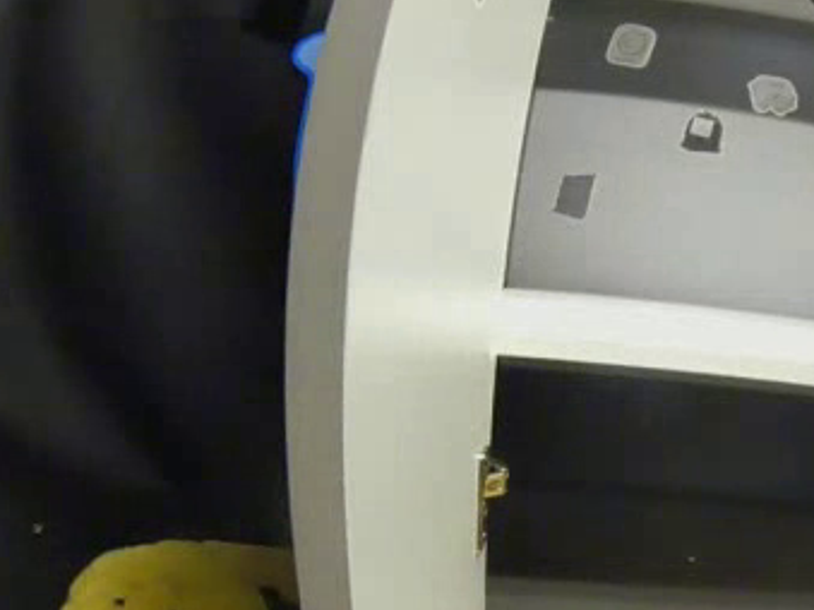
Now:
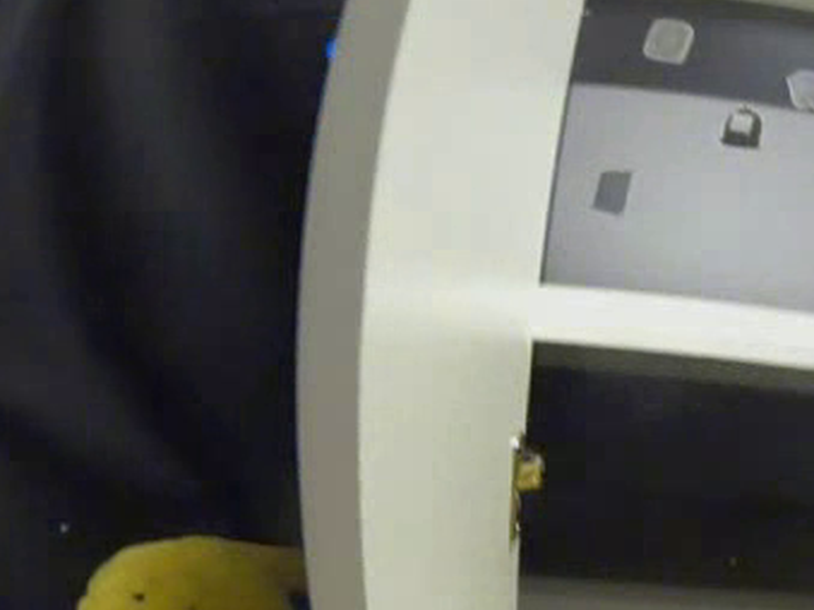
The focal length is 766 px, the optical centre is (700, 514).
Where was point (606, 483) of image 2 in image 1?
[569, 486]
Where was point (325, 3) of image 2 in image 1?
[301, 11]
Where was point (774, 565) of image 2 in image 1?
[731, 562]
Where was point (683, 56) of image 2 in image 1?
[645, 61]
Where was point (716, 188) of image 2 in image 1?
[676, 192]
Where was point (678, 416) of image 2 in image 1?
[638, 416]
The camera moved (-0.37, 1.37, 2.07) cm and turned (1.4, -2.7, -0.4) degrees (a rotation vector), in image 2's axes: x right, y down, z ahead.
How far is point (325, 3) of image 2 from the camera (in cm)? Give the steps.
Match in image 1: (301, 11)
Lens distortion: too large to triangulate
Depth ≈ 53.7 cm
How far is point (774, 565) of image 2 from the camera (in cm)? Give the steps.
Match in image 1: (731, 562)
Lens distortion: small
With the camera's turn undone = (731, 562) rotated by (-1.4, 2.7, 0.4) degrees = (767, 581)
Shift in y = 581 - 565 = 16 px
Pixels from centre = 581 - 514 = 67 px
Depth = (focal length * move down - pixels from centre * move ahead) / shift = (766 * 1.37 - 67 * 2.07) / 16 = (1049.42 - 138.69) / 16 = 910.73 / 16 = 56.9 cm
